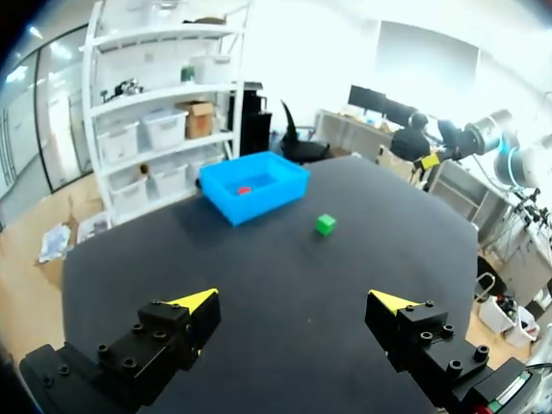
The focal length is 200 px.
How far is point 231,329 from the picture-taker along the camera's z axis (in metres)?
0.244

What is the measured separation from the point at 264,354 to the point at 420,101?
11.861 feet

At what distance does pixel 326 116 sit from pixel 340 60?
995mm

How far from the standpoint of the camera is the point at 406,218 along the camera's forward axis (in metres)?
0.519

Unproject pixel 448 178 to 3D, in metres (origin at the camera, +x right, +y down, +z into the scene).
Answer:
(2.489, -0.465, 2.155)

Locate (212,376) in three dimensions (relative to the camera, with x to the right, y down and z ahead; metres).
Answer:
(-0.087, 0.213, 0.182)

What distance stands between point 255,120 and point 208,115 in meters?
0.532

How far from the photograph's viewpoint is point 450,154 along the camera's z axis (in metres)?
0.320

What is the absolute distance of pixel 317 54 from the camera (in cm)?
214.4

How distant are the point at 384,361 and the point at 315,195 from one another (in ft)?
1.458

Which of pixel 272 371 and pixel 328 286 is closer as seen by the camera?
pixel 272 371

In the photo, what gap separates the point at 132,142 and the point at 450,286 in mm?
1631

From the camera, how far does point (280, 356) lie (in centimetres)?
21.6

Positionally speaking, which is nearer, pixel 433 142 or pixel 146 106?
pixel 146 106

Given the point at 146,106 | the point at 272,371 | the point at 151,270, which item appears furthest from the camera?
the point at 146,106

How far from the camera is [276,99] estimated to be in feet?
7.229

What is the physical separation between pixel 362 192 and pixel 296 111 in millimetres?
2227

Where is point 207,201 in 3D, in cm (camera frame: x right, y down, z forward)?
(-17.0, -1.4, 48.7)

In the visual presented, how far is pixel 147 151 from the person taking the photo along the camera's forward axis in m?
1.147

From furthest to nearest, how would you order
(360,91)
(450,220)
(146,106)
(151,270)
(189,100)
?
(360,91) > (189,100) > (146,106) > (450,220) > (151,270)

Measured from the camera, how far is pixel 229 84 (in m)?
1.300

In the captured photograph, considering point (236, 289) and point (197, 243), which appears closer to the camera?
point (236, 289)

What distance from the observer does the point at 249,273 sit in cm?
32.9
